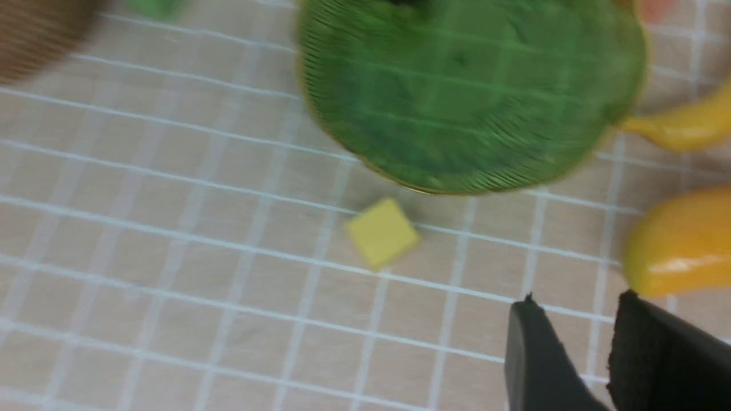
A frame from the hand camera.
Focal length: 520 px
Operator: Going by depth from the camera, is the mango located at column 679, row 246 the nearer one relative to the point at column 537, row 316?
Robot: No.
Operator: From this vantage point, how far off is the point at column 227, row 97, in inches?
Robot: 15.2 inches.
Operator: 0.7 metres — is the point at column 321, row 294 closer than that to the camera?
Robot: Yes.
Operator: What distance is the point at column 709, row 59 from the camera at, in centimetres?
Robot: 39.2 centimetres.
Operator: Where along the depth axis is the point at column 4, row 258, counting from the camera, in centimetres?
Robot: 35.3 centimetres.
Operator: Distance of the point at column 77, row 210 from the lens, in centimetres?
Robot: 36.2 centimetres.
